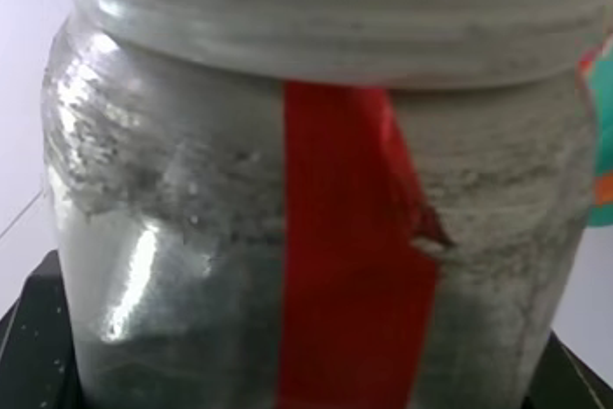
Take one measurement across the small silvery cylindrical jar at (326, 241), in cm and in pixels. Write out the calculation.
True span ≈ 4.5 cm
Edge pixels: (58, 241), (577, 241)
Span in pixels = 577 − 58 = 519 px
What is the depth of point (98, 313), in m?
0.059
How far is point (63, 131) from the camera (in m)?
0.060
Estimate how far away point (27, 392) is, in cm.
6.2
